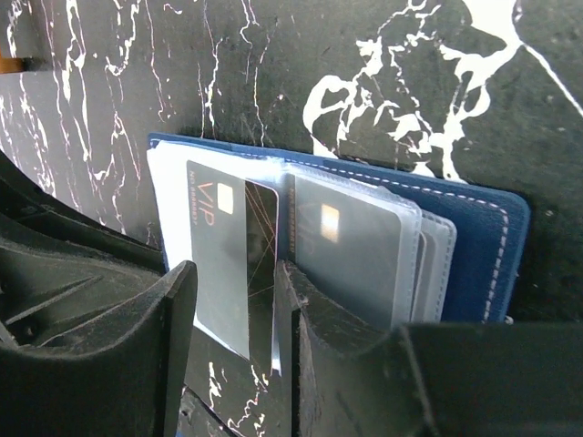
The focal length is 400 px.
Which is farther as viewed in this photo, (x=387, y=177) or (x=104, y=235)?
(x=104, y=235)

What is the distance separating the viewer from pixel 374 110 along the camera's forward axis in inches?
4.57

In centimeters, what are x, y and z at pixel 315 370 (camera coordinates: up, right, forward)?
(-2.5, 0.4, 6.5)

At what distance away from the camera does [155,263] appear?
21.8 centimetres

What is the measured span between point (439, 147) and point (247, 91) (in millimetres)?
74

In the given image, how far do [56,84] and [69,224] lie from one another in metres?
0.13

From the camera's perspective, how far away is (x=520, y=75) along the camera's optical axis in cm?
9.1

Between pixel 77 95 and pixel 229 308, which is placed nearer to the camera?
pixel 229 308

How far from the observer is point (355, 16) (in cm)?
11.1

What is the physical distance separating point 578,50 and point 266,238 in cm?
10.1

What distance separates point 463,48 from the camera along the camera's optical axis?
9.7 centimetres

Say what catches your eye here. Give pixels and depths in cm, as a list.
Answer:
- VIP card (232,246): 16.2 cm

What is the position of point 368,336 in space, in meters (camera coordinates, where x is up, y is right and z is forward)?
(-0.024, 0.015, 0.080)

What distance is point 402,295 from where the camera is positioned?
4.63 inches

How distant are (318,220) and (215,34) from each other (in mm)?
82

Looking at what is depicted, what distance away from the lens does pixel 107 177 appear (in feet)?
0.83

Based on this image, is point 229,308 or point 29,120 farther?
point 29,120

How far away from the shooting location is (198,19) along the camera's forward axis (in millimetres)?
152
